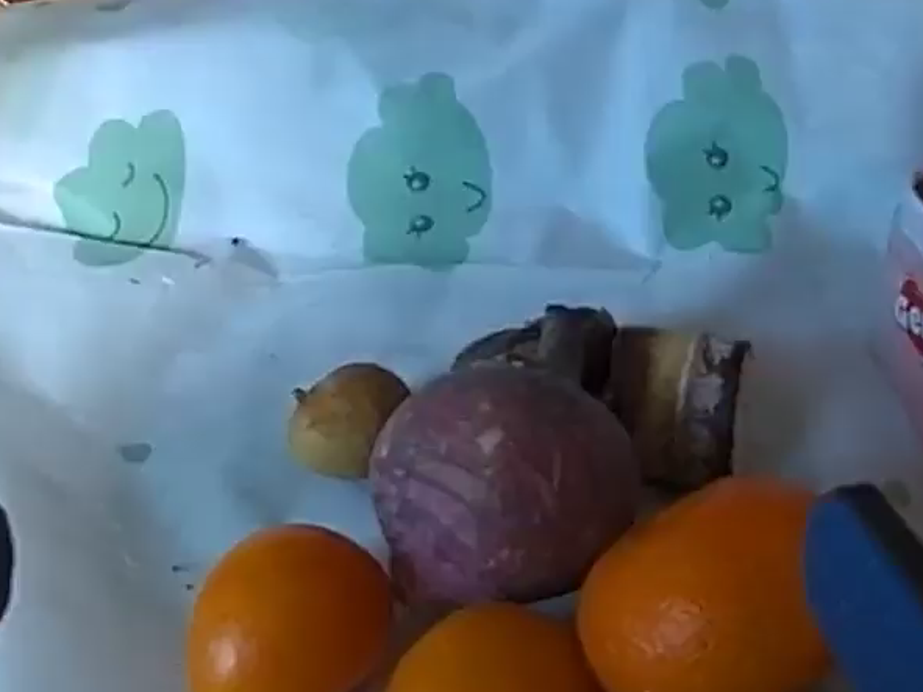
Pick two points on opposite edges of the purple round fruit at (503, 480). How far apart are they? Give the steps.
Physical size ~ 4.8 cm
Opposite edges: (373, 510), (632, 452)
Size in pixels = sqrt((632 - 373)**2 + (510 - 452)**2) = 265 px
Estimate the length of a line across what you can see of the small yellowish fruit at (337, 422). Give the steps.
Physical size ~ 2.7 cm
Opposite edges: (312, 470), (369, 363)
Size in pixels = sqrt((369 - 312)**2 + (470 - 363)**2) = 121 px
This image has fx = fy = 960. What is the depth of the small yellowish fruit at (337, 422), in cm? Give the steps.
Depth = focal length * physical size / size in pixels = 960 * 2.7 / 121 = 21.4 cm
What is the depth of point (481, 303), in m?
0.263
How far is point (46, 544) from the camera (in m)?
0.195
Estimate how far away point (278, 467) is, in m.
0.220
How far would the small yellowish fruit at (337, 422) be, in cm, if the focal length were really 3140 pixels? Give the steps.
Depth = focal length * physical size / size in pixels = 3140 * 2.7 / 121 = 70.1 cm
